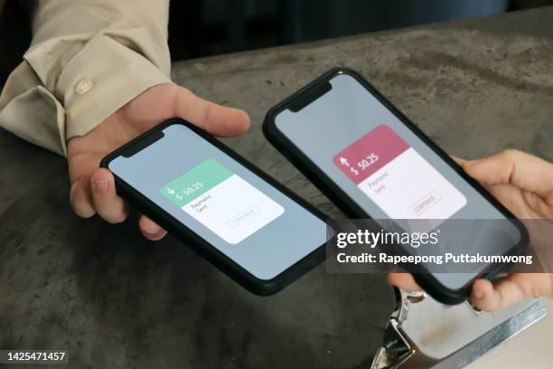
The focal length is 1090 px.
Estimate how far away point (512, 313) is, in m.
0.573
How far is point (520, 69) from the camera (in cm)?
72.3
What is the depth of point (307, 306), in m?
0.619
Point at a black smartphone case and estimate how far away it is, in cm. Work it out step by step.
Position in the image: (350, 203)
Edge pixels: (281, 101), (496, 273)
Apparent size = sqrt((496 - 281)**2 + (273 - 101)**2) = 275 px
Actual size ~ 14.5 cm
Distance = focal length * actual size / apparent size = 1090 * 14.5 / 275 = 57.5 cm
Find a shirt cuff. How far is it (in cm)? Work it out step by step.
Position in the image: (102, 83)
Edge pixels: (65, 110), (141, 55)
Apparent size = sqrt((141 - 65)**2 + (110 - 55)**2) = 94 px
Actual size ~ 5.8 cm
Distance = focal length * actual size / apparent size = 1090 * 5.8 / 94 = 67.3 cm
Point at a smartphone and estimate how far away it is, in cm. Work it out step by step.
Position in the image: (386, 159)
Edge pixels: (290, 96), (518, 253)
Apparent size = sqrt((518 - 290)**2 + (253 - 96)**2) = 277 px
Actual size ~ 14.7 cm
Distance = focal length * actual size / apparent size = 1090 * 14.7 / 277 = 57.8 cm
